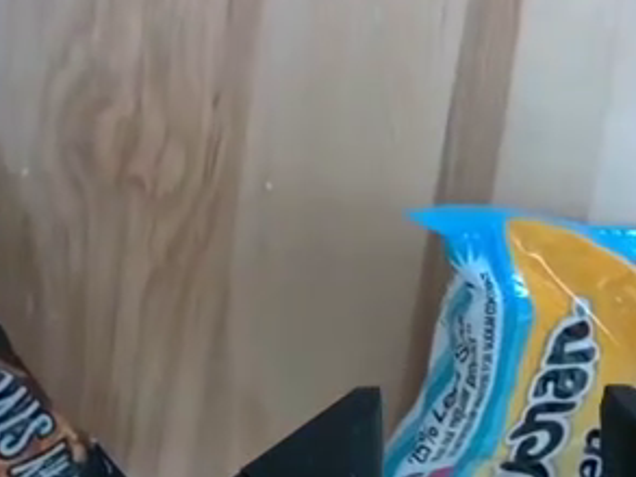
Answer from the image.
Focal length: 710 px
The surface at (90, 150) is at a depth of 0.139 meters.
The surface at (465, 393) lies at roughly 0.138 meters from the camera.
The picture puts the surface at (448, 428) at a depth of 0.139 meters.
Looking through the camera, the surface at (341, 172) is about 0.153 meters away.
From the viewpoint of this photo, the surface at (107, 18) is 0.137 meters away.
The camera is separated from the surface at (346, 317) by 0.158 meters.
